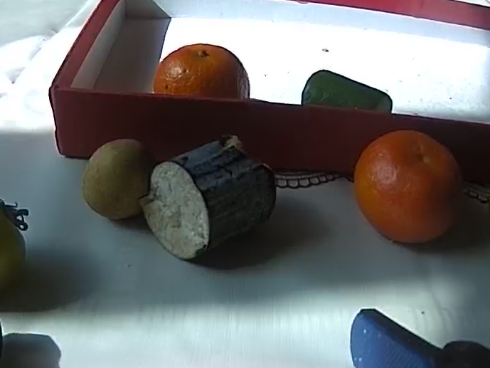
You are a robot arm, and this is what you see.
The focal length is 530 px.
1. If a tool must reach the brown fruit at (117, 179) from the side not facing the dark bark-skinned chunk, is that left or right, from the camera's view?
A: right
B: left
B
2. After a 180-degree roll of the camera about its lens axis, is the dark bark-skinned chunk pictured to the left or right of the brown fruit at (117, 179)?
A: left
B: right
A
3. In photo terms, if a rope tied to the red box at (334, 145) is pulled leftwards, does the red box at (334, 145) move toward the centre or away from the centre?
A: toward the centre
B: away from the centre
A
